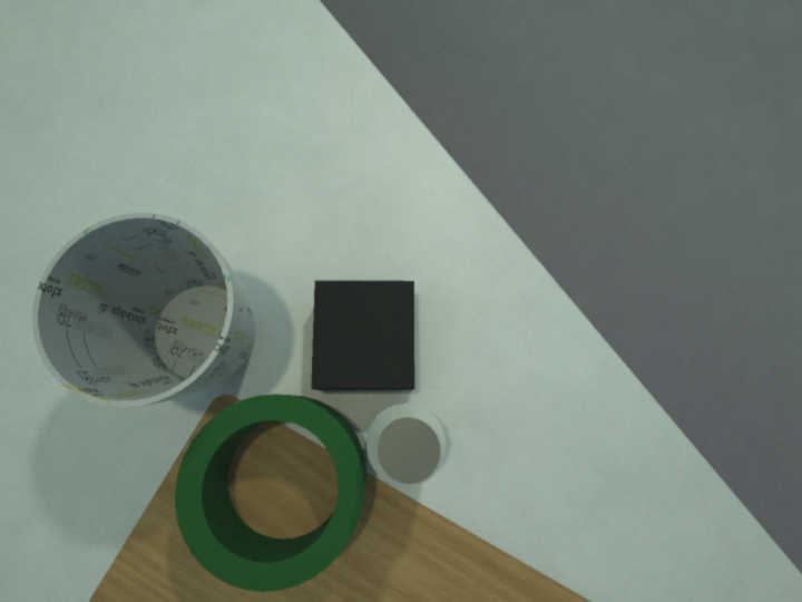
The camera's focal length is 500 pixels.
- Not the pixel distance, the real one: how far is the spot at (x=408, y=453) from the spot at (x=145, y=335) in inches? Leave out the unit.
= 8
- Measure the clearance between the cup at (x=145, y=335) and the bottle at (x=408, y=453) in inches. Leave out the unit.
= 3
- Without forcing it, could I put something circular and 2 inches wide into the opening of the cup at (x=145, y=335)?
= Yes.
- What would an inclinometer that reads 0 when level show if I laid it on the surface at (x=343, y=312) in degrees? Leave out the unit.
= 0
